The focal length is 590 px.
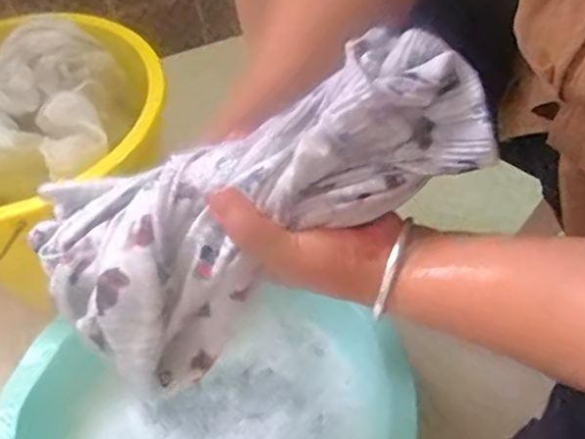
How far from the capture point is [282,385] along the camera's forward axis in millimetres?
671

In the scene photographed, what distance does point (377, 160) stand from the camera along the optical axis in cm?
33.4

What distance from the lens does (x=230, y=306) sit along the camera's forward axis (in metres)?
0.353

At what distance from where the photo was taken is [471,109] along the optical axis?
0.303 metres

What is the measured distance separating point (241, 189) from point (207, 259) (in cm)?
4.7

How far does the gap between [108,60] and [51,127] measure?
137mm

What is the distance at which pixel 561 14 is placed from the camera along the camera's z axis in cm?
23.2

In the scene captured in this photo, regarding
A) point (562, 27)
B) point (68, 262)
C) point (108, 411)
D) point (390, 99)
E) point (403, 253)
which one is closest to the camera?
point (562, 27)

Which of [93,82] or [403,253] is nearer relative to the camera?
[403,253]

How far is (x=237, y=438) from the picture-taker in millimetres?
648

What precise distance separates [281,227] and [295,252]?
17mm

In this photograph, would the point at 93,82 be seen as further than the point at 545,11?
Yes

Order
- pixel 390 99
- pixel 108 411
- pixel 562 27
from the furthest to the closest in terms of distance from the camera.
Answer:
pixel 108 411
pixel 390 99
pixel 562 27

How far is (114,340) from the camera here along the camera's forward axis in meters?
0.349

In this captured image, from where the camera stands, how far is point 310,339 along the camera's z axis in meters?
0.688

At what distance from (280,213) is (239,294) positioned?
5.6 cm

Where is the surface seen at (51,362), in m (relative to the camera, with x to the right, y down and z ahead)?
(-0.247, 0.148, 0.629)

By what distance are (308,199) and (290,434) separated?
400 mm

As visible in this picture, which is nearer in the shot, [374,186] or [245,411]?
[374,186]

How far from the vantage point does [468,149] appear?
308 millimetres

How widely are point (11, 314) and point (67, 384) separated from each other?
0.914ft

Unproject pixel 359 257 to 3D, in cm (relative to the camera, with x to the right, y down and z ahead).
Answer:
(3.9, 2.2, 33.4)

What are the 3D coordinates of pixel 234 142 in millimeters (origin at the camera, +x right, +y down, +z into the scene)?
(-33, -44, 342)
